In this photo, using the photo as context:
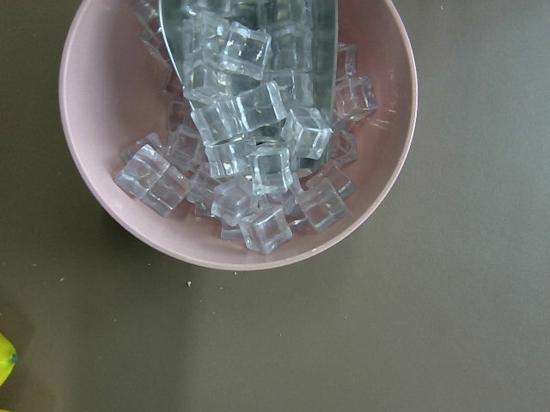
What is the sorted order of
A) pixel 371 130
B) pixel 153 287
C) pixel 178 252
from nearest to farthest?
pixel 178 252 → pixel 371 130 → pixel 153 287

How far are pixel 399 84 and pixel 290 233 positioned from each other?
0.115m

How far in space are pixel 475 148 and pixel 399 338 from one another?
171 mm

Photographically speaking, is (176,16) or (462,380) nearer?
(176,16)

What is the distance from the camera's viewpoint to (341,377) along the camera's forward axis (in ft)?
1.073

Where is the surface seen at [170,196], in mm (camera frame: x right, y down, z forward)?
(-69, -5, 259)

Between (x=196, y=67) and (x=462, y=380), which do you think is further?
(x=462, y=380)

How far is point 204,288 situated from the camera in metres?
0.320

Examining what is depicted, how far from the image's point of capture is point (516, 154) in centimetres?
33.4

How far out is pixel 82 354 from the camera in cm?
31.5

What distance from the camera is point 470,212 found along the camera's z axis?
33.2 cm

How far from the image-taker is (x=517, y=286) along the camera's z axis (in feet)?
1.100

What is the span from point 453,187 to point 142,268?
0.863 feet

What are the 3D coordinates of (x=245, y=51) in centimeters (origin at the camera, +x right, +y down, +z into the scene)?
(-1.8, -8.8, 22.9)

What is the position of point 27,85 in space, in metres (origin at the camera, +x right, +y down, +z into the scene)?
(-0.196, -0.094, 0.311)

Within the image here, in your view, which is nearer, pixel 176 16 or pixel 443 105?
pixel 176 16

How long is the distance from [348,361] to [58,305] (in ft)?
0.779

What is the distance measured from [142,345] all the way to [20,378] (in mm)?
98

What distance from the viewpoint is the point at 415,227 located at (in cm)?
33.0

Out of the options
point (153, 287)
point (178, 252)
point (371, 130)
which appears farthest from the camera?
point (153, 287)

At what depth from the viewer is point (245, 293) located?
1.058 ft

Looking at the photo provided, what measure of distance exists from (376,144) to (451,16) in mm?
157

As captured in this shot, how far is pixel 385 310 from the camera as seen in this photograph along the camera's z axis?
1.079 feet
